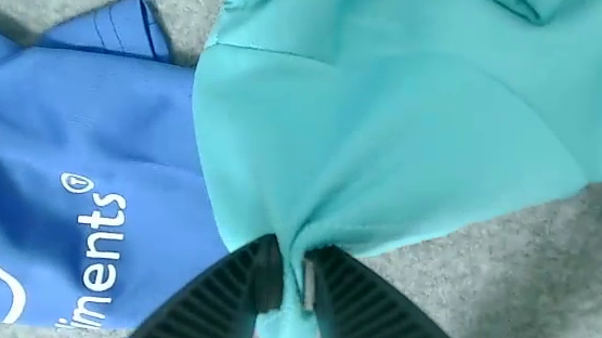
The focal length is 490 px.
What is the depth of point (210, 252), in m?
0.218
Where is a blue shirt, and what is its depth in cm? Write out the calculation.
Location: (69, 163)
Endpoints: (98, 8), (98, 328)
Apparent span = 328 − 8 = 320 px
Real span ≈ 13.9 cm
Distance from the camera = focal length × real span / apparent span = 490 × 13.9 / 320 = 21.3 cm
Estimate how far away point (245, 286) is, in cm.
10.9
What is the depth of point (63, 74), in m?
0.186
